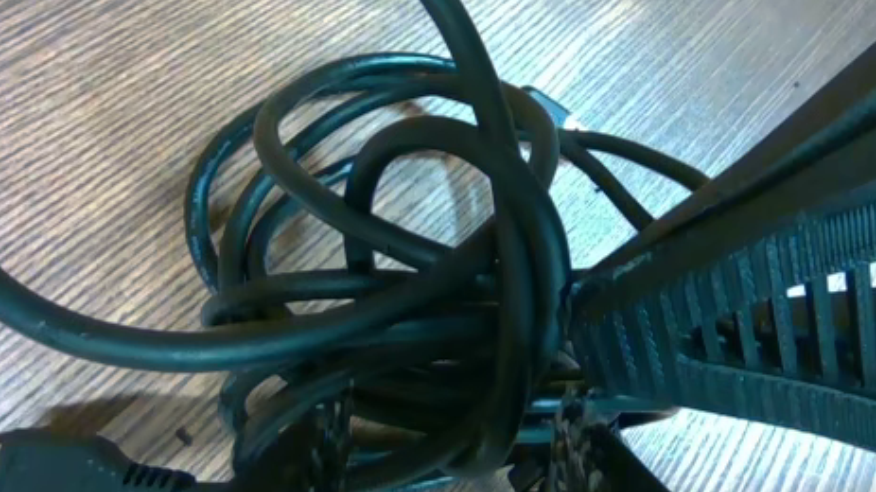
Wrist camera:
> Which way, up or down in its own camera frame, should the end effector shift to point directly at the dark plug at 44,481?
down
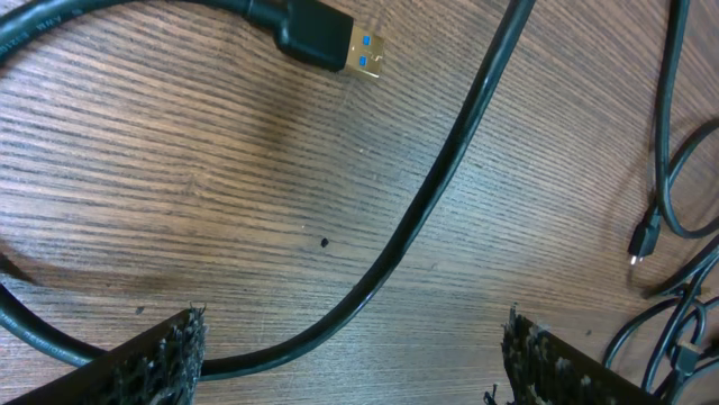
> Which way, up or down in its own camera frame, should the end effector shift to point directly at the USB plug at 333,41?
up
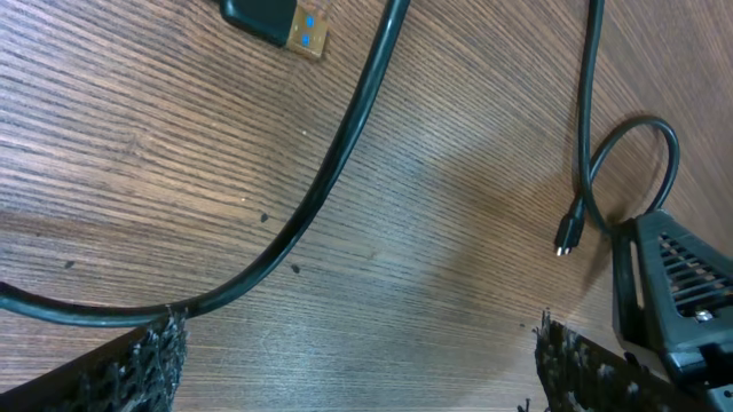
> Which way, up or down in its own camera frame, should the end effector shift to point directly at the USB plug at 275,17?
up
